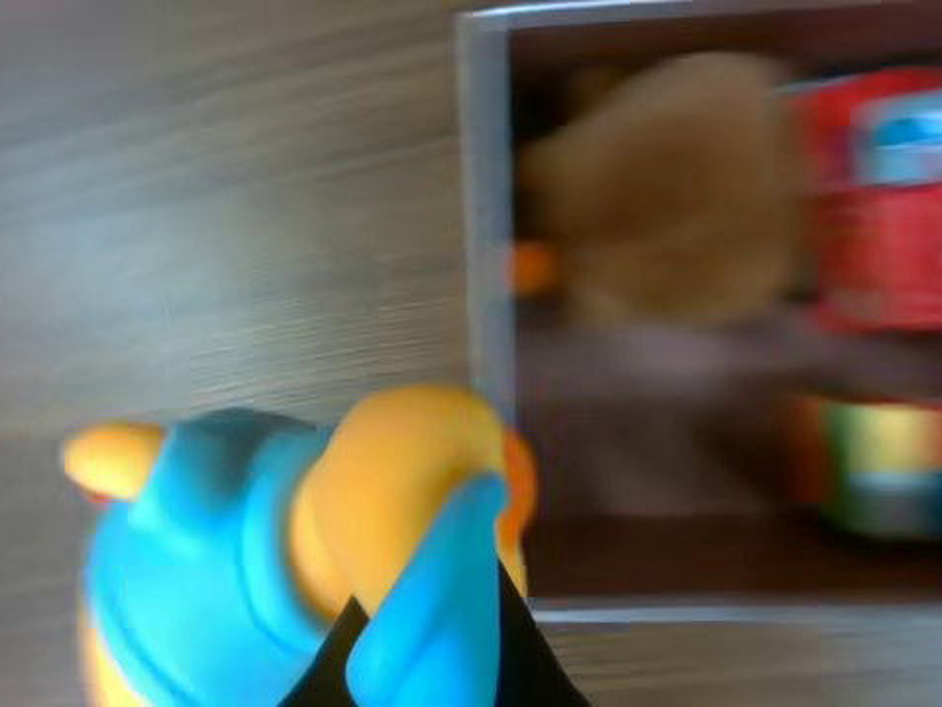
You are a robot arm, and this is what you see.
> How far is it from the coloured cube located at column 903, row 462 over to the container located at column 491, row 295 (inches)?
It's about 6.5 in.
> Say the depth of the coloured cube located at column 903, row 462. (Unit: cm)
Roughly 22.9 cm from the viewpoint.
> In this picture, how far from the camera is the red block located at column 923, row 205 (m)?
Depth: 0.205 m.
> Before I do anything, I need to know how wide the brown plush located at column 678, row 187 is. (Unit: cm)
I'd say 8.7 cm.
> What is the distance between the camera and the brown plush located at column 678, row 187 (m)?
Around 0.201 m.
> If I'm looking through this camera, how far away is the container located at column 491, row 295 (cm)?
It's 20.3 cm away.
